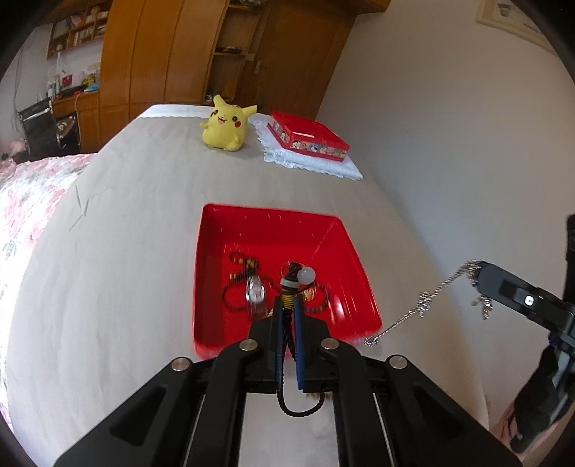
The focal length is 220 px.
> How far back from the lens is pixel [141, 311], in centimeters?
24.9 cm
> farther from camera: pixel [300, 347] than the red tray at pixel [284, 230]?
No
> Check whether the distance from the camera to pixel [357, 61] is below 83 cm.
No
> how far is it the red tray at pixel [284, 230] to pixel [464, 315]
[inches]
40.3 in
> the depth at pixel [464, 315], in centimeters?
78.8 cm
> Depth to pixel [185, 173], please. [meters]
0.469 m
